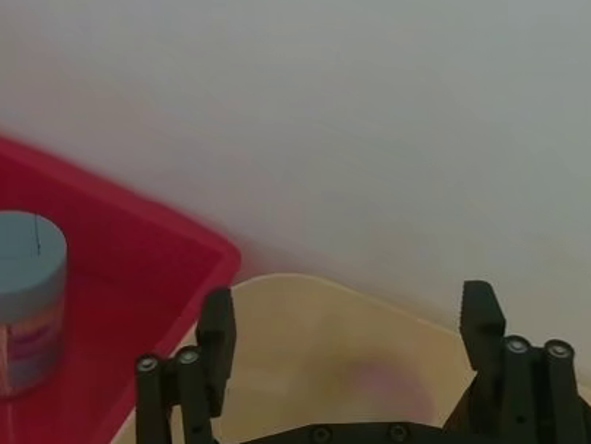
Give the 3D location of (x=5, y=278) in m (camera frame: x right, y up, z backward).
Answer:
(-0.118, -0.022, -0.240)

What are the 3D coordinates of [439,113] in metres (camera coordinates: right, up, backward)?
(0.060, 0.045, -0.231)

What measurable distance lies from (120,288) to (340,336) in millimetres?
133

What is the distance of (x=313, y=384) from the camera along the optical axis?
0.32m

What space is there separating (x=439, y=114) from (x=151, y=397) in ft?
0.51

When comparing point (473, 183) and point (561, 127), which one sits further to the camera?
point (473, 183)

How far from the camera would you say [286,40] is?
24.2 cm

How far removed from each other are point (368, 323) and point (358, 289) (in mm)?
20

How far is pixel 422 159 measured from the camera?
0.25 m

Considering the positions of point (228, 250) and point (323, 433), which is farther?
point (228, 250)

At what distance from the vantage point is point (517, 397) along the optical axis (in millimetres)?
131

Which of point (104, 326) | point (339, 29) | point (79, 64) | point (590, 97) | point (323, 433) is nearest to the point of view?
point (323, 433)

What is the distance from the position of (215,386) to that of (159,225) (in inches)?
6.94

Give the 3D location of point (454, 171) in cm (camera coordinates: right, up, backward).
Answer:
(6.8, 2.2, -24.3)

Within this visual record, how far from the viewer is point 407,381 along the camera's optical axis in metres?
0.30

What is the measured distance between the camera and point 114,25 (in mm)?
273

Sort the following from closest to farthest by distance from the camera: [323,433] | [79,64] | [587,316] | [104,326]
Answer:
1. [323,433]
2. [587,316]
3. [79,64]
4. [104,326]

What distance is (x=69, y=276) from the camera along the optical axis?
34.2cm

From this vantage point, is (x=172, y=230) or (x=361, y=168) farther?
(x=172, y=230)

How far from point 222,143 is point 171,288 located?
0.09 meters

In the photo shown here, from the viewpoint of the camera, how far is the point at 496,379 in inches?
5.50

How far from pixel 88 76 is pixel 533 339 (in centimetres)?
26.0

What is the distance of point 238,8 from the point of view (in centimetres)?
24.3
